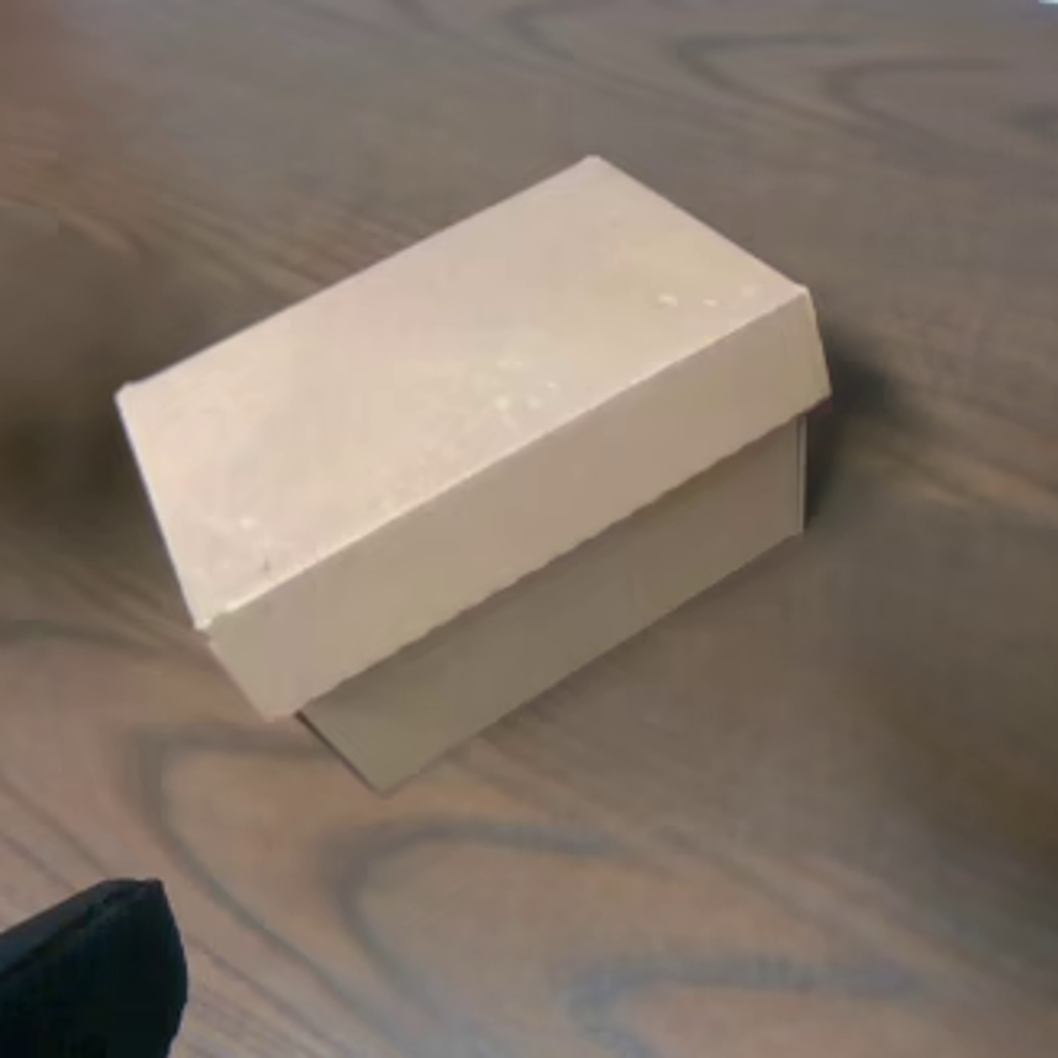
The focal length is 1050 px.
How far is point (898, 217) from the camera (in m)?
0.51
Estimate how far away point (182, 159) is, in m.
0.58
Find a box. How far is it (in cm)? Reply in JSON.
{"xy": [479, 453], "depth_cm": 29.1}
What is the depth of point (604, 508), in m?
0.31
